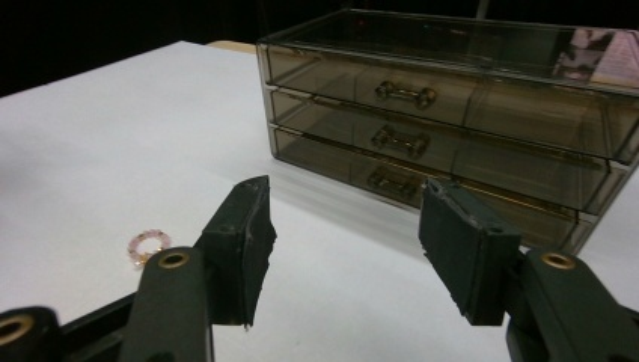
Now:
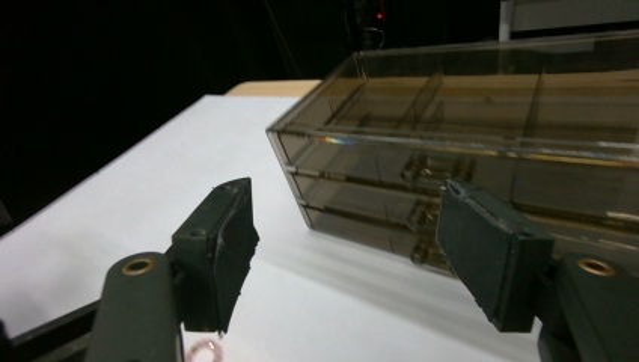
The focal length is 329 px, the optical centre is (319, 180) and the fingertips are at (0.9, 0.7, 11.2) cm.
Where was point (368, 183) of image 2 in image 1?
[342, 103]
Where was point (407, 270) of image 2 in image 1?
[359, 197]
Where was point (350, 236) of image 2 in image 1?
[312, 167]
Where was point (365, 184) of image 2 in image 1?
[339, 106]
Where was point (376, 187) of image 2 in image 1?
[348, 110]
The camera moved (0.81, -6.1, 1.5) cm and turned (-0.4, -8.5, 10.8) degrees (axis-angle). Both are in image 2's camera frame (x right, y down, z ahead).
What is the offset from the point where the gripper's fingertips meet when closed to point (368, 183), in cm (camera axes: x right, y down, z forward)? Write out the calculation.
Same point in image 1: (342, 103)
Lens distortion: small
Without the rotation = (342, 103) rotated by (0.4, 8.5, -10.8) degrees = (376, 91)
Shift in y = 91 - 183 = -92 px
Pixels from centre = 91 - 180 = -89 px
Depth = (focal length * move down - pixels from centre * move ahead) / shift = (329 * (-6.1) - (-89) * 1.5) / (-92) = (-2006.9 - (-133.5)) / (-92) = -1873.4 / (-92) = 20.4 cm
Right of the camera = (x - centre x) * depth / focal length = (368 - 319) * 20.4 / 329 = 3.0 cm
Down from the camera = (y - centre y) * depth / focal length = (183 - 180) * 20.4 / 329 = 0.2 cm
Offset = (right, down, depth) - fingertips = (3.0, 0.2, 20.4) - (0.9, 0.7, 11.2) = (2.1, -0.5, 9.2) cm
Between the fingers? no
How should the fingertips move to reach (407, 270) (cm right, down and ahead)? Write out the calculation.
Same point in image 1: (359, 197)
Lens distortion: small
Without the rotation = (359, 197) rotated by (0.4, 8.5, -10.8) degrees = (412, 182)
Shift in y = 182 - 270 = -88 px
Pixels from centre = 182 - 180 = 2 px
Depth = (focal length * move down - pixels from centre * move ahead) / shift = (329 * (-6.1) - 2 * 1.5) / (-88) = (-2006.9 - 3) / (-88) = -2009.9 / (-88) = 22.8 cm
Right of the camera = (x - centre x) * depth / focal length = (407 - 319) * 22.8 / 329 = 6.1 cm
Down from the camera = (y - centre y) * depth / focal length = (270 - 180) * 22.8 / 329 = 6.2 cm
Offset = (right, down, depth) - fingertips = (6.1, 6.2, 22.8) - (0.9, 0.7, 11.2) = (5.2, 5.5, 11.6) cm
Between the fingers? no
